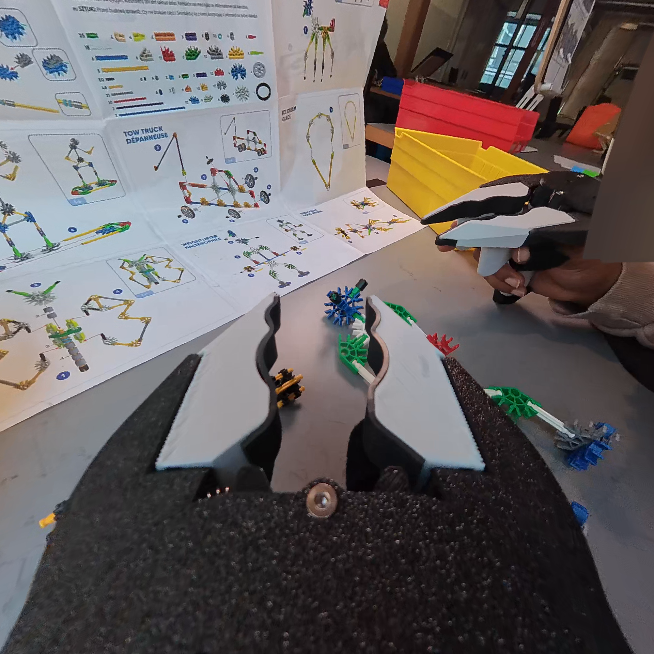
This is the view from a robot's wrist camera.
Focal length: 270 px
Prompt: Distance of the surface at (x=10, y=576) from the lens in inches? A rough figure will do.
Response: 5in.

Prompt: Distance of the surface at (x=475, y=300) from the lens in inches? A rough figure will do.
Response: 13in.

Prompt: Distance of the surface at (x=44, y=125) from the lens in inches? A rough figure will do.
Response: 9in.

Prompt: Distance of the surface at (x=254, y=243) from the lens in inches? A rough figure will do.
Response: 13in.

